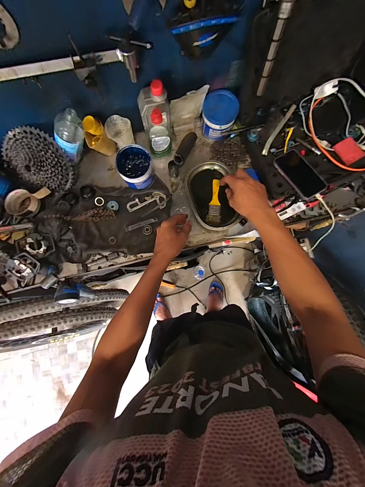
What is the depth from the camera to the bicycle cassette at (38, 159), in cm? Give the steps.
Opposite edges: (8, 131), (69, 189)
Actual size across the view ≈ 24.3 cm
Size in the image = √((69 − 8)² + (189 − 131)²) = 84 px
Focal length ≈ 190 px
Distance = focal length × actual size / size in the image = 190 × 24.3 / 84 = 55.0 cm
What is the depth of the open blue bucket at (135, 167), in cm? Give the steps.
Opposite edges: (135, 144), (135, 189)
Actual size across the view ≈ 13.7 cm
Size in the image = 189 − 144 = 45 px
Distance = focal length × actual size / size in the image = 190 × 13.7 / 45 = 57.8 cm
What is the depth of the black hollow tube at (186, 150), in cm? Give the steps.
Opposite edges: (193, 132), (176, 164)
Actual size across the view ≈ 11.4 cm
Size in the image = √((193 − 176)² + (164 − 132)²) = 36 px
Distance = focal length × actual size / size in the image = 190 × 11.4 / 36 = 60.2 cm
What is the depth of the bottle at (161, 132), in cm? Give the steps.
Opposite edges: (157, 108), (158, 157)
Actual size across the view ≈ 14.3 cm
Size in the image = √((158 − 157)² + (157 − 108)²) = 49 px
Distance = focal length × actual size / size in the image = 190 × 14.3 / 49 = 55.4 cm
